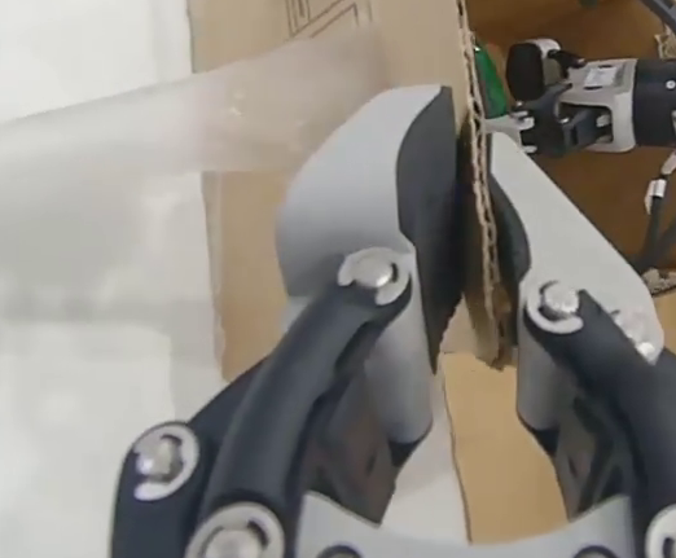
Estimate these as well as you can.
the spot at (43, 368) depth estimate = 12.0 inches
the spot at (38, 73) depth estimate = 12.4 inches
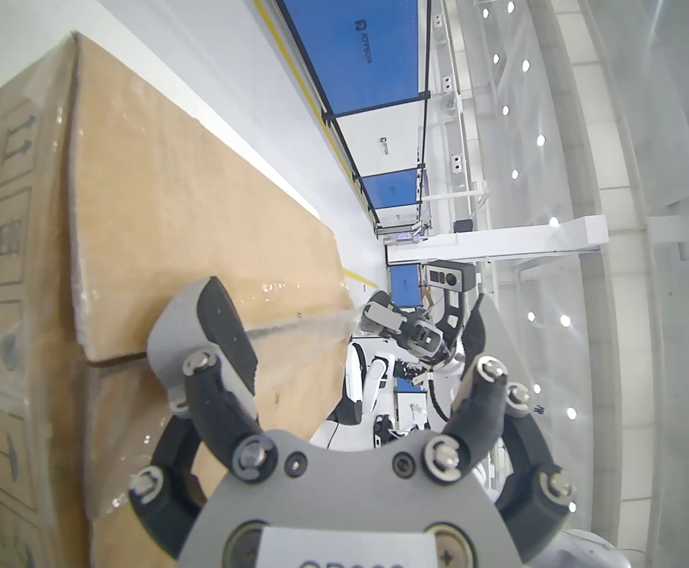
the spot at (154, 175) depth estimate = 3.8 inches
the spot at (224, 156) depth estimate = 5.6 inches
